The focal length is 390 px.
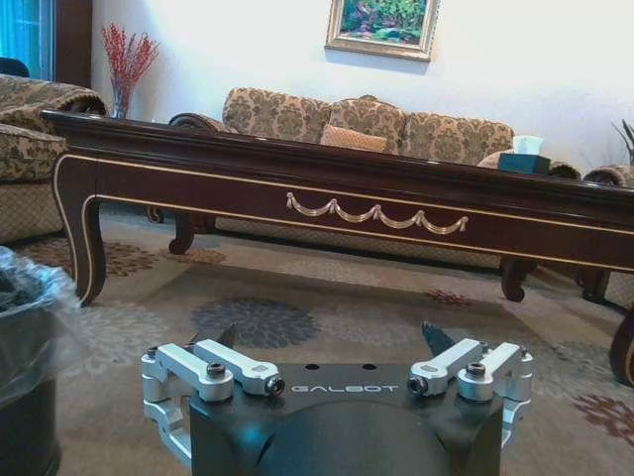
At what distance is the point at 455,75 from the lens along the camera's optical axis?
291.3cm

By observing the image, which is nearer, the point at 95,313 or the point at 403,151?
the point at 95,313

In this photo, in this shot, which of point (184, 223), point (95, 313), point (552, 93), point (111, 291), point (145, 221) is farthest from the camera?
point (552, 93)

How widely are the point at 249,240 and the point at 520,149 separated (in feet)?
4.829

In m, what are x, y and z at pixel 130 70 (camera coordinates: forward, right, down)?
(2.910, -1.370, -1.281)

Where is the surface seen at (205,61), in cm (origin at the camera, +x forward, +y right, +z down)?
(298.8, -82.2, -138.2)

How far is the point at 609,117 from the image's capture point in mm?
2896

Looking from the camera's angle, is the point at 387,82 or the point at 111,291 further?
the point at 387,82

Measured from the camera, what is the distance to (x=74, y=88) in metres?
1.662

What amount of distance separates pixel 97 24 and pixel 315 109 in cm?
186.0

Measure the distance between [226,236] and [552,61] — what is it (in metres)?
2.696

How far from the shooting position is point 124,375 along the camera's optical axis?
2.566ft

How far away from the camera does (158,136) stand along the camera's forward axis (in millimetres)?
945

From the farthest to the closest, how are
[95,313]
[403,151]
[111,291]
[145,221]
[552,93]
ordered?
[552,93] → [403,151] → [145,221] → [111,291] → [95,313]

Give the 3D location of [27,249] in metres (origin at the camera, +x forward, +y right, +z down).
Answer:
(1.498, -1.107, 0.035)

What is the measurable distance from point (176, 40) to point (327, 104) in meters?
1.297

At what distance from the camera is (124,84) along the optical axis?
2.883 m

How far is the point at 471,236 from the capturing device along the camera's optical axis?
0.980m

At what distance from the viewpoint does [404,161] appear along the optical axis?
0.913 metres

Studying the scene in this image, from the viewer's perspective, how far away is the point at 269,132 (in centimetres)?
269.9

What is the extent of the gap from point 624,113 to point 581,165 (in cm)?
47.4

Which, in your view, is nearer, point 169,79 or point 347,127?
point 347,127

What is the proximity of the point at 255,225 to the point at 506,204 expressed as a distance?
1491mm
